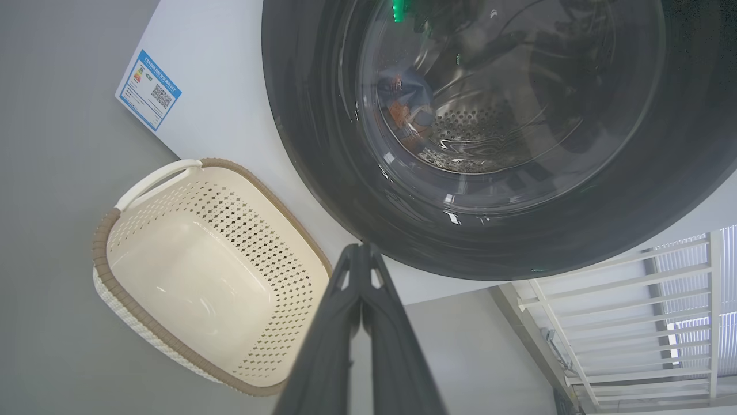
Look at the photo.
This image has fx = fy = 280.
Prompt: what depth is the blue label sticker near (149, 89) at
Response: 38 centimeters.

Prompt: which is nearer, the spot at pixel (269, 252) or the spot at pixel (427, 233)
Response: The spot at pixel (427, 233).

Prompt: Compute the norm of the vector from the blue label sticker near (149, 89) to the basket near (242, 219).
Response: 23 centimeters.

